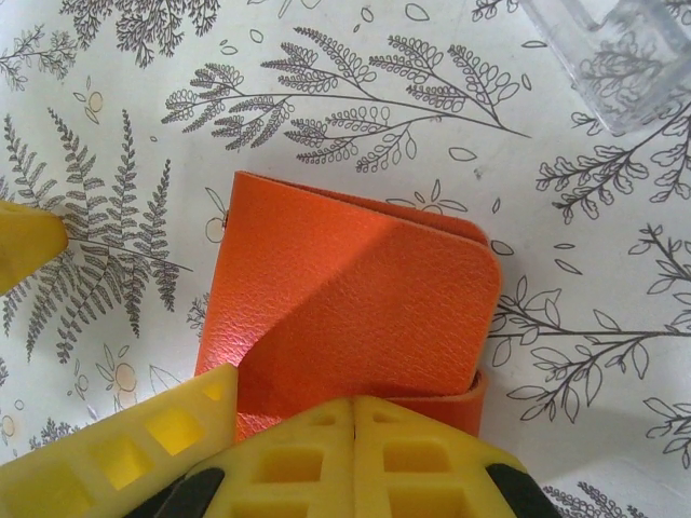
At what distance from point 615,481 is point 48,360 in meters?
0.20

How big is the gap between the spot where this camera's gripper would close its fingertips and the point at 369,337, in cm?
1.8

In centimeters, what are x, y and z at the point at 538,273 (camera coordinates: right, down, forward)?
(4.2, 0.3, 9.2)

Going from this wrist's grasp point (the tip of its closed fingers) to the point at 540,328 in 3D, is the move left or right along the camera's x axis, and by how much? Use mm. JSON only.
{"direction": "right", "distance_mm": 41}

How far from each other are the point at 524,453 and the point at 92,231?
157 mm

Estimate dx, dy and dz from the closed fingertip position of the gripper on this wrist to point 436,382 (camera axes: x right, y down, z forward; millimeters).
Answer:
(18, -9, -4)

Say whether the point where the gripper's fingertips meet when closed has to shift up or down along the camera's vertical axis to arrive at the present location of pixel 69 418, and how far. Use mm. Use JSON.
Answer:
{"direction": "down", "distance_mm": 27}

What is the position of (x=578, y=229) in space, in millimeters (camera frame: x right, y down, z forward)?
(49, -6, 89)

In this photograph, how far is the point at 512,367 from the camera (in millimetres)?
95

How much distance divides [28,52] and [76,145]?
0.05 meters

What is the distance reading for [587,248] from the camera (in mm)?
88

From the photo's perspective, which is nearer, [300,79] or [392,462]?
[392,462]

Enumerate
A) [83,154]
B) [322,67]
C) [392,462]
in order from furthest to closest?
[83,154] → [322,67] → [392,462]

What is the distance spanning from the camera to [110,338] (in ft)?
0.50

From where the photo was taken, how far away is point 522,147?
0.305 feet

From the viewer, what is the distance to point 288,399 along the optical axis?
0.10m

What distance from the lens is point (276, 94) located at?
0.392 ft

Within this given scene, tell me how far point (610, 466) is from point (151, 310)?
0.448ft

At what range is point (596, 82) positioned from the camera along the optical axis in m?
0.09

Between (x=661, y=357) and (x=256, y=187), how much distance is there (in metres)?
0.10

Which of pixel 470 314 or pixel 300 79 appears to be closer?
pixel 470 314

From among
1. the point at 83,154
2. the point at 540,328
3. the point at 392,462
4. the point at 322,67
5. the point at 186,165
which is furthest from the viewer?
the point at 83,154

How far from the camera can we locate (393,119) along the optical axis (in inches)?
4.14

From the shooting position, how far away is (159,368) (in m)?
0.14

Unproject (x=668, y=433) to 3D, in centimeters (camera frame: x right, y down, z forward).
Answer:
(6.4, 3.5, 8.3)

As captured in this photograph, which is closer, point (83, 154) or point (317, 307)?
point (317, 307)
